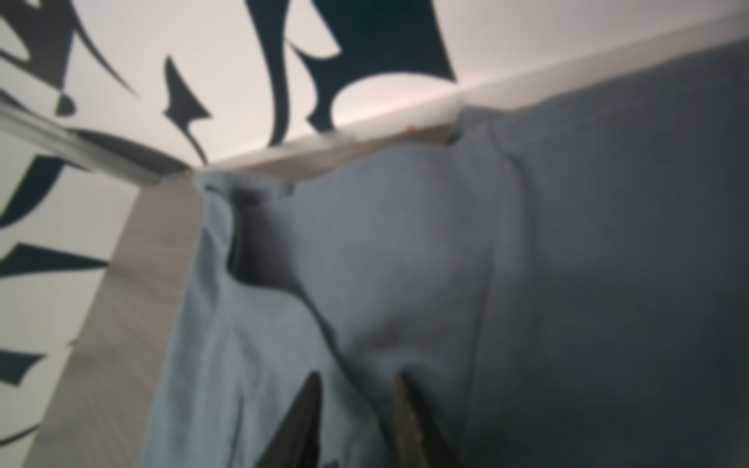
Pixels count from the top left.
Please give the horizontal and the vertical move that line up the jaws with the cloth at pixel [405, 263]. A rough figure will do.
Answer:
2 centimeters to the right; 3 centimeters up.
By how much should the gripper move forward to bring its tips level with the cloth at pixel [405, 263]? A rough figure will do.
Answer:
3 centimeters.
